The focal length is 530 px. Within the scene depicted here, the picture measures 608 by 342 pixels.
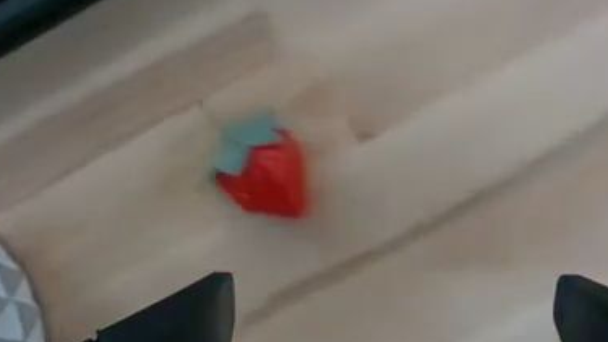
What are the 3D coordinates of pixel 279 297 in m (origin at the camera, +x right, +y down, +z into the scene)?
(-0.009, 0.050, 0.208)

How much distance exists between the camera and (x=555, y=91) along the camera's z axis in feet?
0.64

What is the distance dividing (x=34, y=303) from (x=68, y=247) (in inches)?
1.02

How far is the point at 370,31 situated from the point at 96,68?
10.8cm

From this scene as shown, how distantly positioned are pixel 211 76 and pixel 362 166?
6.8cm

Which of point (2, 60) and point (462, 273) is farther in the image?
point (2, 60)

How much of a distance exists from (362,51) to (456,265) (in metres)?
0.09

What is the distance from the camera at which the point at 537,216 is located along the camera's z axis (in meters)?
0.20

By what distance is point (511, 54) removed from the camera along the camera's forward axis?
196 mm

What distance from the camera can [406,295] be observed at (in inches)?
7.94

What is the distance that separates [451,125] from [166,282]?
0.13 metres

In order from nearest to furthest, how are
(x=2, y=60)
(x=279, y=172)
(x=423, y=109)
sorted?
(x=279, y=172) → (x=423, y=109) → (x=2, y=60)

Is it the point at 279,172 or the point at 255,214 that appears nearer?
the point at 279,172

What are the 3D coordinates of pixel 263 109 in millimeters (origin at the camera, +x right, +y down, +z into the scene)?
(-15, -24, 208)

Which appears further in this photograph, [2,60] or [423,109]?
[2,60]

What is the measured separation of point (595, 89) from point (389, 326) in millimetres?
121

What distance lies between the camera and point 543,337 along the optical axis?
0.20m

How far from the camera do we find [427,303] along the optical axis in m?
0.20

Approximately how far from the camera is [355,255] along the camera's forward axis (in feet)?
0.67

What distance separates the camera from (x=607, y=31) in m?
0.19

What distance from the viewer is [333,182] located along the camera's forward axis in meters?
0.20

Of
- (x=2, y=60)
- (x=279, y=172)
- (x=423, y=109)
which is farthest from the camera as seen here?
(x=2, y=60)

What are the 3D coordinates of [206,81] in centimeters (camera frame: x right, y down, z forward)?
(-3.7, -3.4, 21.1)
